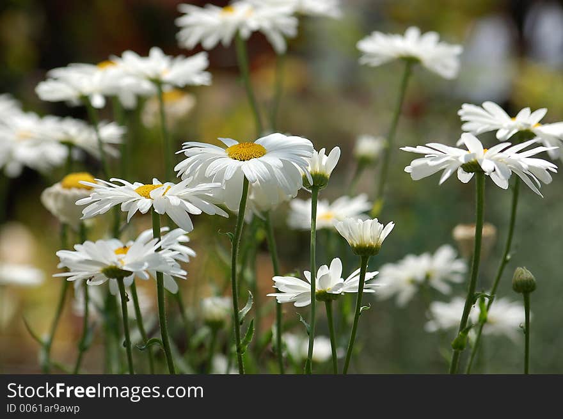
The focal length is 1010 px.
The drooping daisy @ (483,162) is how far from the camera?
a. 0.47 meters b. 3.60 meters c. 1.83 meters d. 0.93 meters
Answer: a
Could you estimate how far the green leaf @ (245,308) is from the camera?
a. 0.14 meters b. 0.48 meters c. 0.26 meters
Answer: b
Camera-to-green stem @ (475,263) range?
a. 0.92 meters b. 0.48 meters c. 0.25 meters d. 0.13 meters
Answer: b
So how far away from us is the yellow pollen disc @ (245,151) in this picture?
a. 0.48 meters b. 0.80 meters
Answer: a
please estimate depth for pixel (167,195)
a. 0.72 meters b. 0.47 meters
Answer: b
